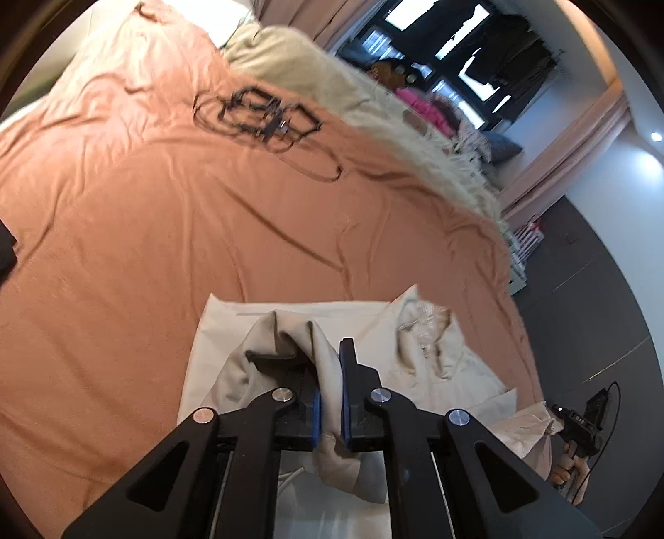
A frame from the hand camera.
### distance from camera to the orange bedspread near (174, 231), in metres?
approx. 0.261 m

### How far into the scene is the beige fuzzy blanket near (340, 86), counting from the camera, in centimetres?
approx. 74.0 cm

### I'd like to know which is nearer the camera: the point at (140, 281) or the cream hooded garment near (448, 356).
the point at (140, 281)

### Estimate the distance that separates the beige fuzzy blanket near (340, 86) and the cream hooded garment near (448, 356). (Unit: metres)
approx. 0.927 m

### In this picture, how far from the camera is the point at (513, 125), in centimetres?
approx. 165.9 cm

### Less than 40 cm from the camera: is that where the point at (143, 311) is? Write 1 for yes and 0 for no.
1

